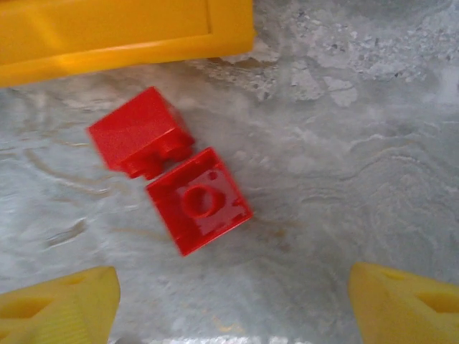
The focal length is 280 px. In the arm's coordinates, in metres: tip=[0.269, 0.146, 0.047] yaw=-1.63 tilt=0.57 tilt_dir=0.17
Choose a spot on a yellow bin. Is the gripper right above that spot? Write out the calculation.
Yellow bin: at (51, 39)
Going straight down, the gripper lands at: (244, 258)
Offset right in the image ≈ -0.065 m
Offset up in the image ≈ 0.087 m
Image right, in the arm's axes = (cos(yaw), sin(yaw)) = (cos(-1.63), sin(-1.63)) = (-0.059, -0.998)
Image up, in the arm's axes = (-sin(yaw), cos(yaw)) = (0.998, -0.059)
Move = offset right × image right + offset up × image up = -0.065 × (-0.059, -0.998) + 0.087 × (0.998, -0.059) = (0.091, 0.060) m
Goal = tip + move = (0.269, 0.146) + (0.091, 0.060) = (0.360, 0.206) m
Length of the move = √(0.091² + 0.060²) = 0.109 m
Lined up (within 0.02 m)? 0.109 ≥ 0.02, so no
